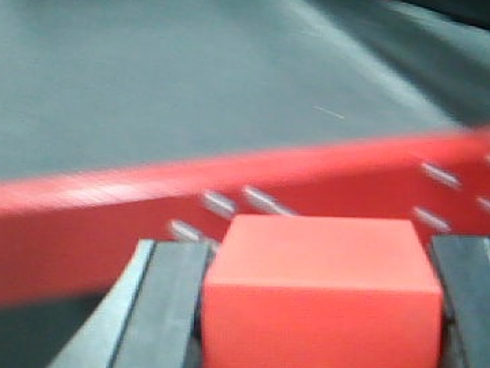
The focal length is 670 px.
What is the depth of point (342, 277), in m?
0.093
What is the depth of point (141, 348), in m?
0.082
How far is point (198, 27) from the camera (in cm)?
93.1
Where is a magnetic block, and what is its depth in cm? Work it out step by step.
Position in the image: (322, 314)
Opposite edges: (204, 332), (439, 332)
Size in the image = 439 - 204 = 235 px
Real size ≈ 3.2 cm
Distance from the camera = focal length * real size / size in the image = 670 * 3.2 / 235 = 9.1 cm
